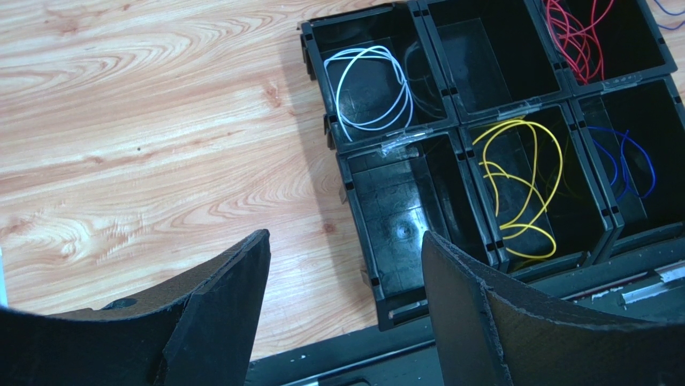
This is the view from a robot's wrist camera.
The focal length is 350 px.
**Question:** What depth does the camera see the black organizer @ (346,182) at in cm? No need to be exact.
**Answer:** 32

